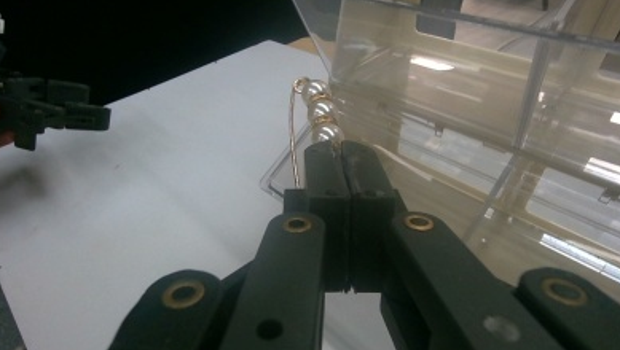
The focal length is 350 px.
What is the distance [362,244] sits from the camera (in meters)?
0.084

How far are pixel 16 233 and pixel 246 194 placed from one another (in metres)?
0.215

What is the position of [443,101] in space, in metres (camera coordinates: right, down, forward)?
(0.071, -0.039, 0.183)

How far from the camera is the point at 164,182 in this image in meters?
0.370

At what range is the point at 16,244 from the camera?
31.4cm

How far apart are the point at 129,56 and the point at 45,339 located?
2.340 ft

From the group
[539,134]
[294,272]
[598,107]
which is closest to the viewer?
[294,272]

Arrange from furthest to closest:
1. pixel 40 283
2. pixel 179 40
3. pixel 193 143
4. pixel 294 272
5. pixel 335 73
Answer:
pixel 179 40, pixel 193 143, pixel 40 283, pixel 335 73, pixel 294 272

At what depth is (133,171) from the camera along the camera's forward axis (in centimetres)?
38.6

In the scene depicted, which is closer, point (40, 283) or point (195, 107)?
point (40, 283)

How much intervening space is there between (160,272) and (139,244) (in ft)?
0.133

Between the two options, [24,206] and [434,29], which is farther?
[24,206]

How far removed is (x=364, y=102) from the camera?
0.240 metres

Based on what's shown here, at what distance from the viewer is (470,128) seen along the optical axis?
0.193m

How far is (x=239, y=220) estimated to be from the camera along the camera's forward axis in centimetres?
32.6

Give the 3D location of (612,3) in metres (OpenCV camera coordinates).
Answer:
(0.169, -0.096, 0.191)

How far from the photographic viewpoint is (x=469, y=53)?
138mm

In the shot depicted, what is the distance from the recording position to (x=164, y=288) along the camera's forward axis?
0.189ft

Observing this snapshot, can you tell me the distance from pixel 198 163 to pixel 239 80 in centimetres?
20.5

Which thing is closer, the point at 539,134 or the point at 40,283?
the point at 539,134

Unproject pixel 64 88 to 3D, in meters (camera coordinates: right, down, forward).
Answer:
(-0.278, -0.099, 0.391)

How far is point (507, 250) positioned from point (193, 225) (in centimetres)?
27.5

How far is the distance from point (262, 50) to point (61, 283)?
0.489 m
